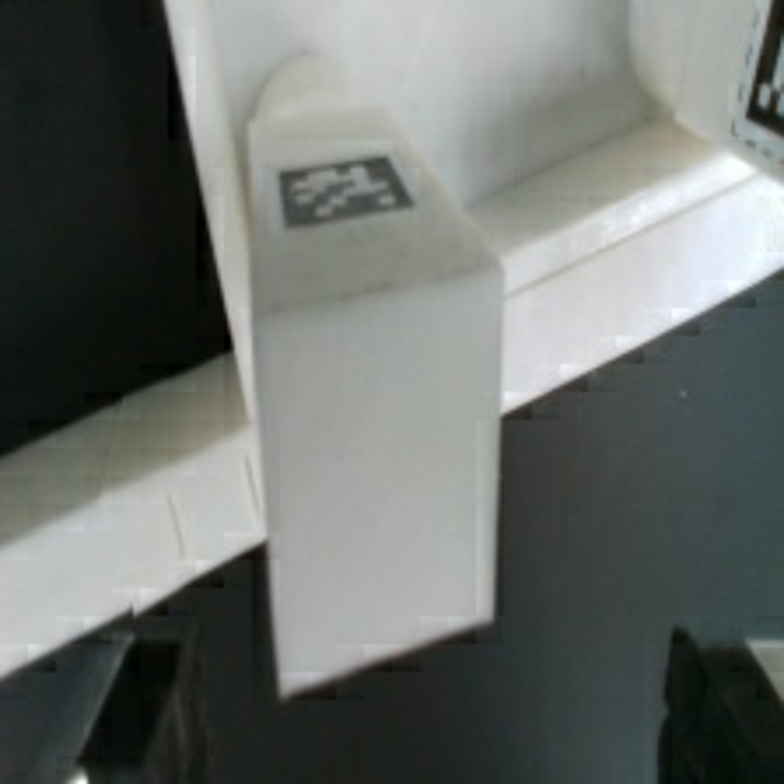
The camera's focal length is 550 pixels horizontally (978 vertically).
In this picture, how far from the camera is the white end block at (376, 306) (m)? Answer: 0.065 m
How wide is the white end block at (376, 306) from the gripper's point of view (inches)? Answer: 1.2 in
